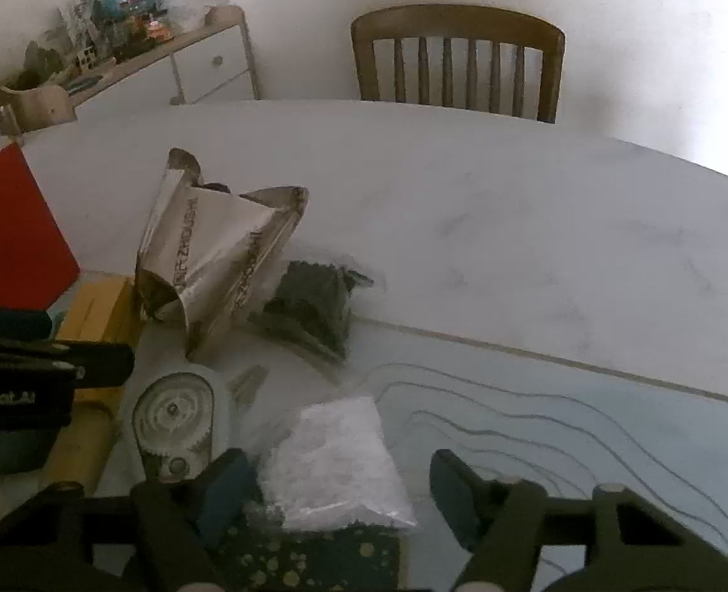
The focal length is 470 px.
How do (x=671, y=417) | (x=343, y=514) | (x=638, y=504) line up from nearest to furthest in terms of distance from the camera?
(x=638, y=504) < (x=343, y=514) < (x=671, y=417)

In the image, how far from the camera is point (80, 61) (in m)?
0.835

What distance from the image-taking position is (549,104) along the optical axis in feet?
2.891

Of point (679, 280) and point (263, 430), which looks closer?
point (263, 430)

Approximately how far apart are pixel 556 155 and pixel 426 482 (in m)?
0.295

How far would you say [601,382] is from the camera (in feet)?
0.631

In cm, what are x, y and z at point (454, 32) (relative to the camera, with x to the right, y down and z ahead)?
(19.3, -55.9, 87.5)

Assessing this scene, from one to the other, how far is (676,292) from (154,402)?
0.279 metres

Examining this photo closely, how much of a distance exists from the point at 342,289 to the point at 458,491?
13.3 cm

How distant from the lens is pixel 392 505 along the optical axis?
147mm

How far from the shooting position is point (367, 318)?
0.233 m

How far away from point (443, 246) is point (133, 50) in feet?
3.081

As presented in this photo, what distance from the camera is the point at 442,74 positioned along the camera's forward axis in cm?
97.4

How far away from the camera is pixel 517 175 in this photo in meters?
0.328

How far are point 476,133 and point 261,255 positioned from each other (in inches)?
10.13

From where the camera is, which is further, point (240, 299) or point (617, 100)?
point (617, 100)

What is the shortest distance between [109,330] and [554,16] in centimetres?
104.8

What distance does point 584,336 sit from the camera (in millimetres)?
213

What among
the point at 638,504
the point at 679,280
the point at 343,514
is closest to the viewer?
the point at 638,504

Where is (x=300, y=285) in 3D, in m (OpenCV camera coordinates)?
(-0.030, -0.005, 0.221)

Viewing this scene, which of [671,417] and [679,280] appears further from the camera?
[679,280]

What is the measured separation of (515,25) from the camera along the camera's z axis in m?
0.813

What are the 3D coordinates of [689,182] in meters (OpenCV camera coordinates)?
(0.275, -0.104, 0.324)
